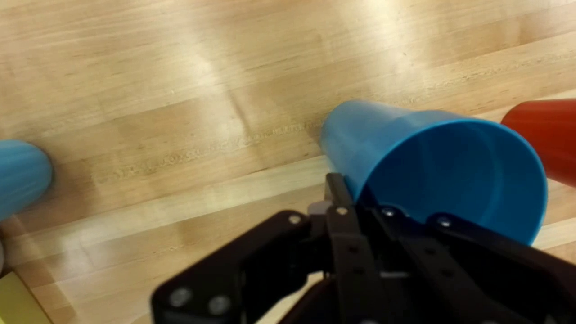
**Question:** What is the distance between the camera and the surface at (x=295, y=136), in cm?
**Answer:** 30.3 centimeters.

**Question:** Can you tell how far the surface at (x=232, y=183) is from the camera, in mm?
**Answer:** 306 millimeters.

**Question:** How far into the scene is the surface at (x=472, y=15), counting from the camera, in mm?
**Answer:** 295 millimeters.

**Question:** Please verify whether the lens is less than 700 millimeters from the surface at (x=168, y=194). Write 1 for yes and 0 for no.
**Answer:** 1

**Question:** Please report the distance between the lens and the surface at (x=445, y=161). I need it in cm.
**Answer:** 20.8 centimeters.

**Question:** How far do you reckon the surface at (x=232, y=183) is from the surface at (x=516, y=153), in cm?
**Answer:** 22.1 centimeters.

